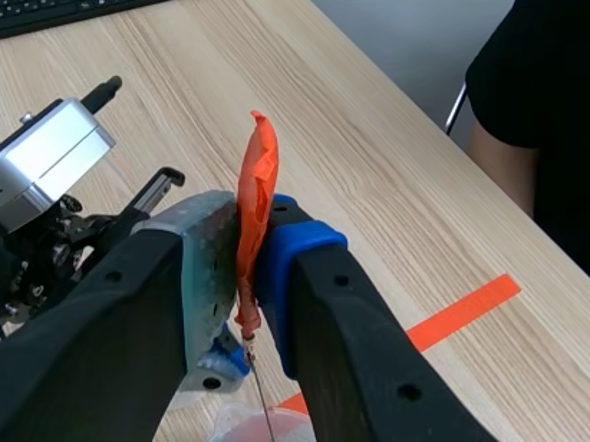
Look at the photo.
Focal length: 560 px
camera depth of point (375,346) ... 7.5 centimetres
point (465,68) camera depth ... 93.6 centimetres
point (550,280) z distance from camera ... 49.0 centimetres
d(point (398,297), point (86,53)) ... 43.1 centimetres
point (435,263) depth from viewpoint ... 49.4 centimetres
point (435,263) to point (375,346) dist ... 43.4 centimetres
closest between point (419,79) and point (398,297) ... point (398,297)
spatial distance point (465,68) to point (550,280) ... 54.7 centimetres
